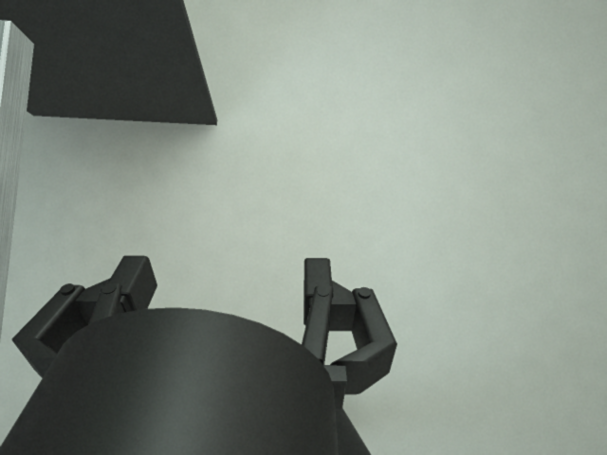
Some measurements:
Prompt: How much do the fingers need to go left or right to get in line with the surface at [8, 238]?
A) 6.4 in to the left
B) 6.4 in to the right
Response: A) 6.4 in to the left

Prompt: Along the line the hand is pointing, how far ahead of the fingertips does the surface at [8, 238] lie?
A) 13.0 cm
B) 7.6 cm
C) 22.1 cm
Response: B) 7.6 cm

